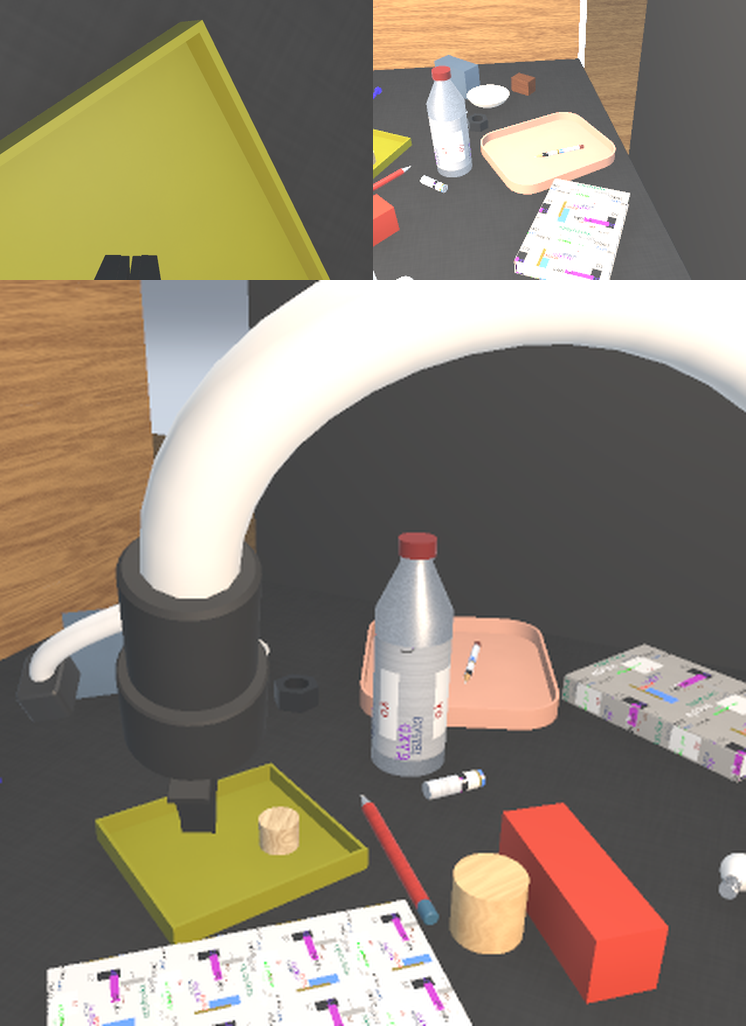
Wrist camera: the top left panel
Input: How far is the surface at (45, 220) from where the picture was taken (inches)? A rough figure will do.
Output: 6 inches
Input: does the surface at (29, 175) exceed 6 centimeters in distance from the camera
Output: yes
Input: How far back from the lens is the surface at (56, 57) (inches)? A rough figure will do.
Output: 6 inches
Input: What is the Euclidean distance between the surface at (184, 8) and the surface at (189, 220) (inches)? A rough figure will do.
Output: 3 inches
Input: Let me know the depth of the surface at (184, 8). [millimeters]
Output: 159 millimeters
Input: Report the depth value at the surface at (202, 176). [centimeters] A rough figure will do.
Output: 17 centimeters
